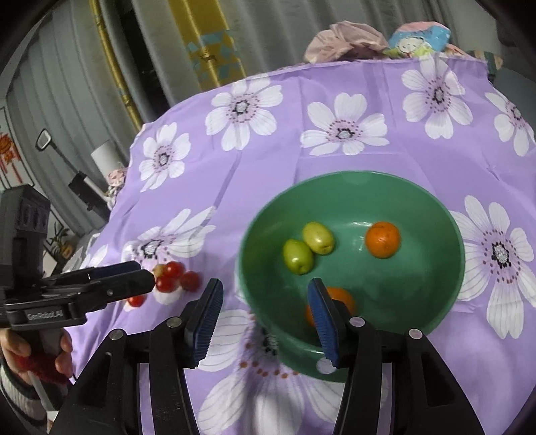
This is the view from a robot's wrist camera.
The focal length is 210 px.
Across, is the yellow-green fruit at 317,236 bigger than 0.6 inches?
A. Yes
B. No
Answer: A. Yes
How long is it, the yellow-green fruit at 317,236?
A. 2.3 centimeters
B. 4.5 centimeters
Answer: B. 4.5 centimeters
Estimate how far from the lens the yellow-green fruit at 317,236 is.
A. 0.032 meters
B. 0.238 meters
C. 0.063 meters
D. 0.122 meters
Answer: B. 0.238 meters
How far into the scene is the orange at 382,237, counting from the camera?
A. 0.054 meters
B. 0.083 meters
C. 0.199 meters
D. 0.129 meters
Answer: C. 0.199 meters
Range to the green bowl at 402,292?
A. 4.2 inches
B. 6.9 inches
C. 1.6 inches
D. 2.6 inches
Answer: B. 6.9 inches
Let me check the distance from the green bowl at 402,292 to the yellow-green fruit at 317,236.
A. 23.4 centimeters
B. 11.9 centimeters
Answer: B. 11.9 centimeters
